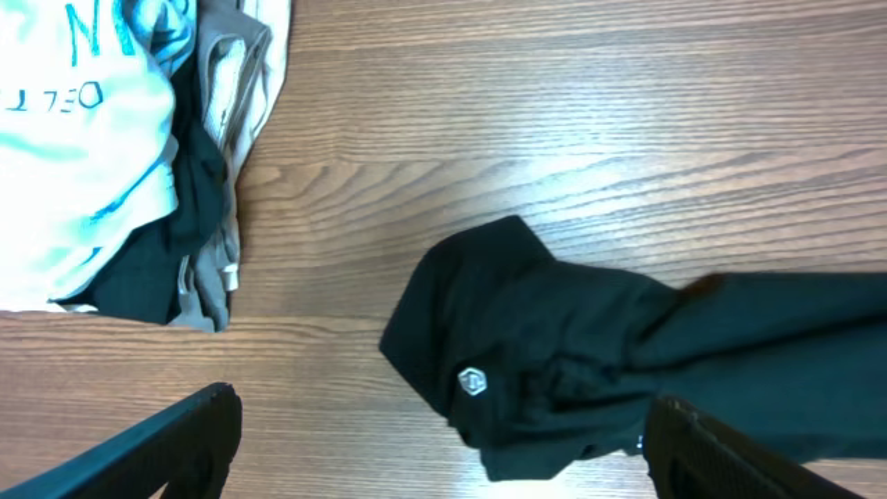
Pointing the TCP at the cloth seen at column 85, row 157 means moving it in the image up.
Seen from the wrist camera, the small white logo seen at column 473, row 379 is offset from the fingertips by twenty-one millimetres to the right.
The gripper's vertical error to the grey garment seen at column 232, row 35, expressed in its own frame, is seventy millimetres up.
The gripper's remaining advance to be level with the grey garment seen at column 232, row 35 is two hundred fifty-three millimetres.
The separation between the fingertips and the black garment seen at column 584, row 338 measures two hundred fifty-six millimetres.
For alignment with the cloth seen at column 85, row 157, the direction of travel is left.
